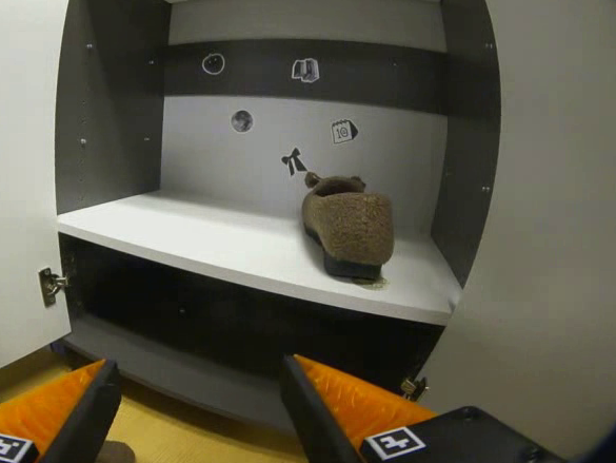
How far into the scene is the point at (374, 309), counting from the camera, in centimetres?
Maybe 30.0 centimetres.
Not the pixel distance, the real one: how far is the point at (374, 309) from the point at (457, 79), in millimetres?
366 millimetres or so.
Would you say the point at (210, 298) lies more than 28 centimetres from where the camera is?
Yep
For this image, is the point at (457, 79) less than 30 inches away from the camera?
Yep
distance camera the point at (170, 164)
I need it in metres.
0.582 metres from the camera.
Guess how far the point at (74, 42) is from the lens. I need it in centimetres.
29.9 centimetres, roughly.
